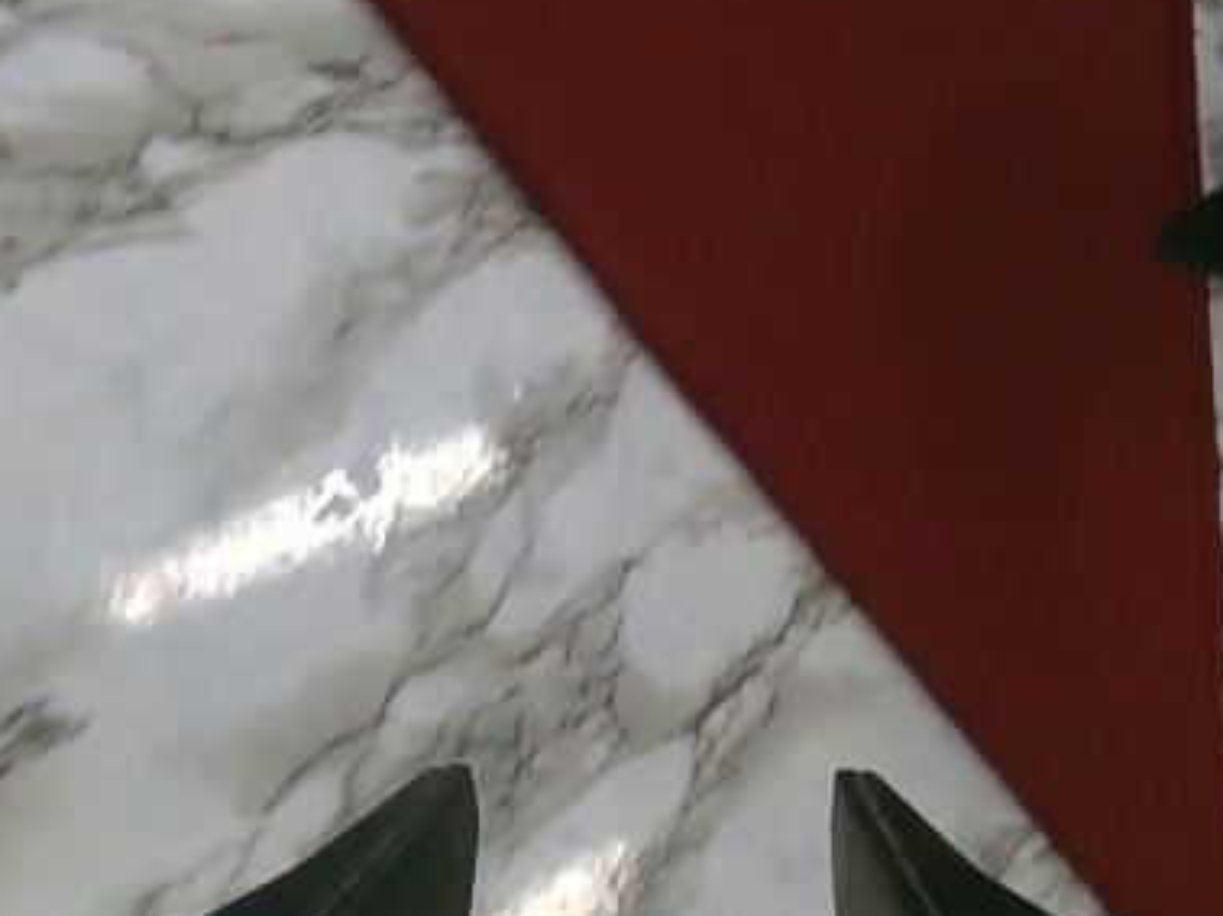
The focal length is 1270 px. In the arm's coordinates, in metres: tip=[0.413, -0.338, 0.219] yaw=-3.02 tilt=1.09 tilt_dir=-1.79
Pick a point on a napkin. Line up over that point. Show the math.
Napkin: at (920, 273)
Going straight down, the gripper lands at: (259, 793)
Error right in the image ≈ 0.209 m
Error up in the image ≈ 0.175 m
Image right, in the arm's axes = (cos(yaw), sin(yaw)) = (cos(-3.02), sin(-3.02)) = (-0.993, -0.121)
Image up, in the arm's axes = (-sin(yaw), cos(yaw)) = (0.121, -0.993)
Move = error right × image right + error up × image up = 0.209 × (-0.993, -0.121) + 0.175 × (0.121, -0.993) = (-0.186, -0.199) m
New position = tip + move = (0.413, -0.338) + (-0.186, -0.199) = (0.227, -0.537) m
Distance to move = √((-0.186)² + (-0.199)²) = 0.272 m
Lined up before moving (within 0.02 m)? 0.272 ≥ 0.02, so no
